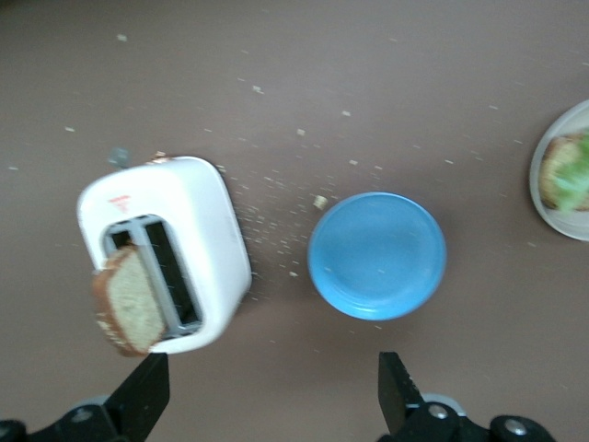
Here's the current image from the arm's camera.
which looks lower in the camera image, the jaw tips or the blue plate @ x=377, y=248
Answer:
In the camera image, the jaw tips appear lower than the blue plate @ x=377, y=248.
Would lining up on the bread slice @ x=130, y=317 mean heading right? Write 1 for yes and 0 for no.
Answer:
0
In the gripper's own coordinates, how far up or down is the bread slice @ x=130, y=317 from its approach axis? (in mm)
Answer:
Go 48 mm down.
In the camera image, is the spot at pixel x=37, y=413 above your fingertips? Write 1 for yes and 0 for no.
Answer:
0.
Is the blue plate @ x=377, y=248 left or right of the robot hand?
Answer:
For the blue plate @ x=377, y=248, it's right.
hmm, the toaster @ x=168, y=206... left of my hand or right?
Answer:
I'd say left.
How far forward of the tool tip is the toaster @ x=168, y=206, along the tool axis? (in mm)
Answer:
222 mm forward.
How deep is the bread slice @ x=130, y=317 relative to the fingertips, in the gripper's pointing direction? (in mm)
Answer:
The bread slice @ x=130, y=317 is 191 mm ahead.
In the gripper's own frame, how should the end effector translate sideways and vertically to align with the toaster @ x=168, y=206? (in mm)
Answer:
It's 127 mm left and 62 mm up.
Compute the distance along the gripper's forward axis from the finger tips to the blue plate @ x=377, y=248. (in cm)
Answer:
37.6 cm in the pointing direction.
